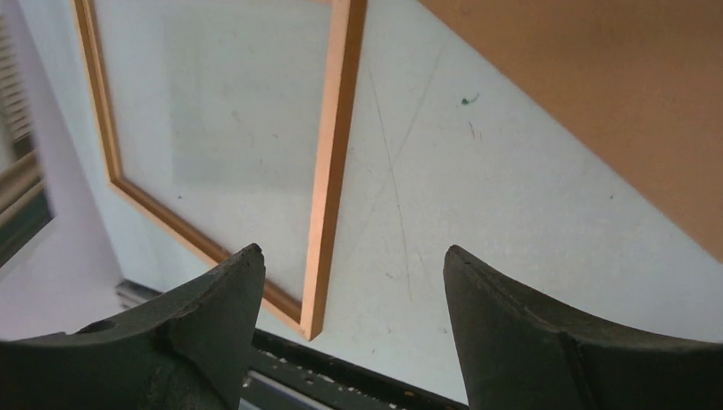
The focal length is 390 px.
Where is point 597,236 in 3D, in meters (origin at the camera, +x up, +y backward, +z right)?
(-0.018, -0.222, 0.136)

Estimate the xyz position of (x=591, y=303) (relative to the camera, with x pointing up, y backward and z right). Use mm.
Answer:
(-60, -236, 141)

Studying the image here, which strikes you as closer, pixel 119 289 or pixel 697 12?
pixel 697 12

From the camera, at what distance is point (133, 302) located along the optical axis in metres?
0.767

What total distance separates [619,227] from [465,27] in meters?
0.142

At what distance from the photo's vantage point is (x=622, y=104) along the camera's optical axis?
0.629 ft

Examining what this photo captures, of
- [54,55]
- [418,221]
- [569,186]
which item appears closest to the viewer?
[569,186]

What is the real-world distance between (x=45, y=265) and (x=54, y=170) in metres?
0.183

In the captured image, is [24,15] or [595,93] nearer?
[595,93]

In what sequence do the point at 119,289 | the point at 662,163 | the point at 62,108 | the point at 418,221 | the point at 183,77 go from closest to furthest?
the point at 662,163, the point at 418,221, the point at 183,77, the point at 62,108, the point at 119,289

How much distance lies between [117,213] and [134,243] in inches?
2.44

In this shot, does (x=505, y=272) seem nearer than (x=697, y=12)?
No

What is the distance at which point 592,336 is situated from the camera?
0.065 meters

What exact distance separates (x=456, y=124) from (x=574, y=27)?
0.268ft

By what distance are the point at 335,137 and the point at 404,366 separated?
0.722ft

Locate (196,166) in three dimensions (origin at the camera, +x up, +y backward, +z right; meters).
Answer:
(0.046, -0.455, -0.196)

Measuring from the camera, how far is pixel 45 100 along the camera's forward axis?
0.705 meters

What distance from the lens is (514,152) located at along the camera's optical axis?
0.767ft

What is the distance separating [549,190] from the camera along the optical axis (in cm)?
22.9

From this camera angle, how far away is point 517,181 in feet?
0.783

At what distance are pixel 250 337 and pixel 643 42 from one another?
8.39 inches

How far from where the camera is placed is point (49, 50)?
60.6 centimetres

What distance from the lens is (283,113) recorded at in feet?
1.115
